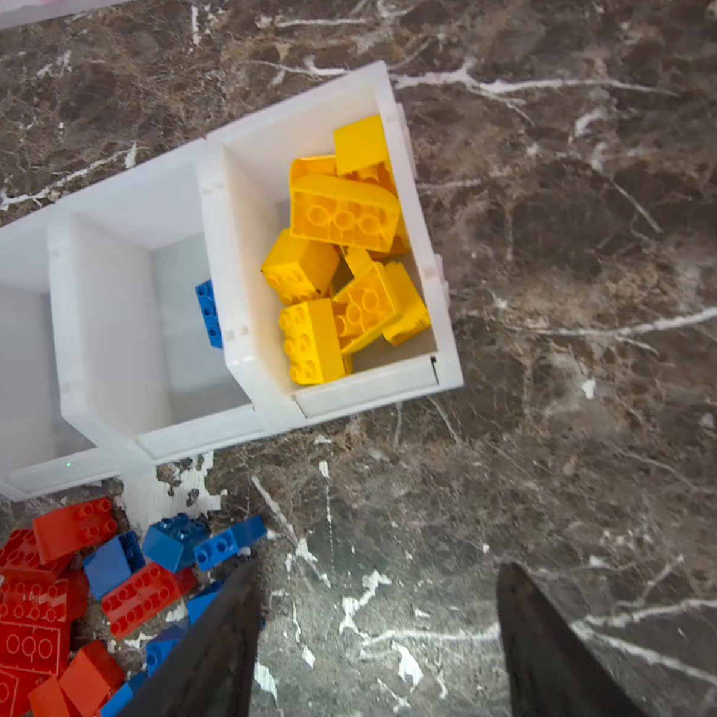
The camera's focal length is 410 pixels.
### Looking at this image, which object is farther from the gripper's fingertips: the yellow brick near (320, 364) or the blue brick near (176, 534)?
The blue brick

### The blue lego near (212, 552) doesn't move. Which way, right or left, does the yellow brick near (320, 364) need to travel in the image to reach it?
Left

### From what you can see on screen, is the blue lego near (212, 552) up or down from the yellow brick near (320, 364)?
Down

